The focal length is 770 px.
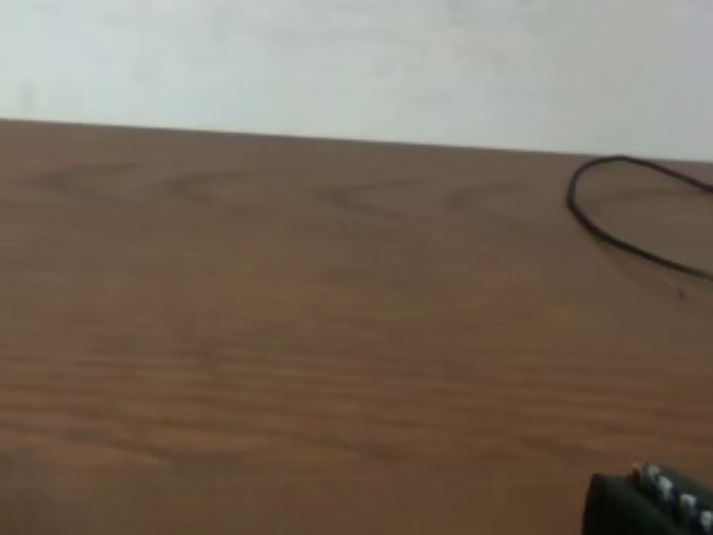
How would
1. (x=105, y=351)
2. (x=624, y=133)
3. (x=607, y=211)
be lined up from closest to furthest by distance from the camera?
(x=105, y=351), (x=607, y=211), (x=624, y=133)

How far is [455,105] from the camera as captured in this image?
2.140 ft

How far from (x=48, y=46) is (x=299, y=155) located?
20.7cm

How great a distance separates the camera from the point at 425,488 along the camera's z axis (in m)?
0.337

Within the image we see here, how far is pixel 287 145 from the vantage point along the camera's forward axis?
24.26 inches

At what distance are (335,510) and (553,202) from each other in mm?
368

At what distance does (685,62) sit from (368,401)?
0.473 metres

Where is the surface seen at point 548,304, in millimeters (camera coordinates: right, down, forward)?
(113, 22, 487)

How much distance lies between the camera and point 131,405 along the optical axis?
33.9 cm

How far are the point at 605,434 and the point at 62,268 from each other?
294 mm

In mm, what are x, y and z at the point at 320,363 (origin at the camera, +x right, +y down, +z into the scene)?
(-19, 48, 392)

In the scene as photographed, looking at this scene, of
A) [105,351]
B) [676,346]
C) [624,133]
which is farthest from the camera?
[624,133]

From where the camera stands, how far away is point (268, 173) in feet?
1.849

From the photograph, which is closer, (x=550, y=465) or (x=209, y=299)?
(x=550, y=465)

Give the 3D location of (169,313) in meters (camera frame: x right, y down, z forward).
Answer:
(-0.100, 0.025, 0.400)

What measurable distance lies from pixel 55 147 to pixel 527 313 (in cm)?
34.4

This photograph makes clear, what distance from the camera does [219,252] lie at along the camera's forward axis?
462mm

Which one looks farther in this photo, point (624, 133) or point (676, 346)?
point (624, 133)

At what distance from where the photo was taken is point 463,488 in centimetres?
34.2

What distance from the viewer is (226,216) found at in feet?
1.640

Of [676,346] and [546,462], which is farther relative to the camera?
[676,346]

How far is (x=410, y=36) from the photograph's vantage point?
611 mm

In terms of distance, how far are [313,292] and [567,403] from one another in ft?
0.475
